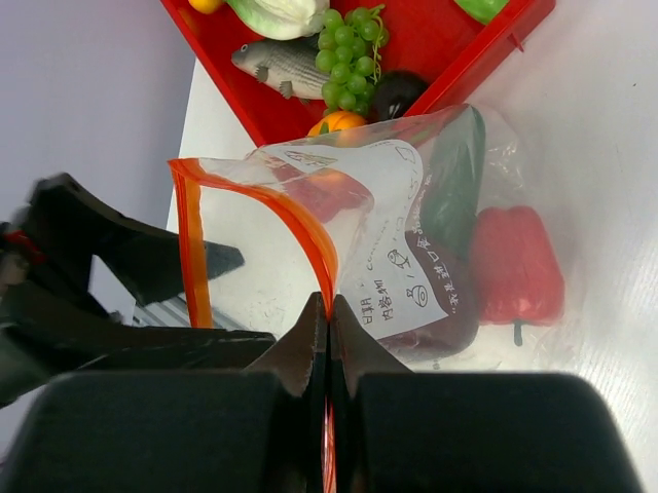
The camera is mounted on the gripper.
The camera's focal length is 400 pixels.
[request] Which has the larger depth value, the point at (334, 67) or the point at (579, 326)?
[reply] The point at (334, 67).
[request] Is the point at (520, 244) set back farther from the camera than the point at (6, 115)? (yes/no)
[reply] no
[request] Seen from the camera, which is farther off, the point at (55, 273) or the point at (633, 228)?
[reply] It would be the point at (633, 228).
[request] What distance separates the point at (305, 338) from the camera in cm?
[reply] 10.0 centimetres from the camera.
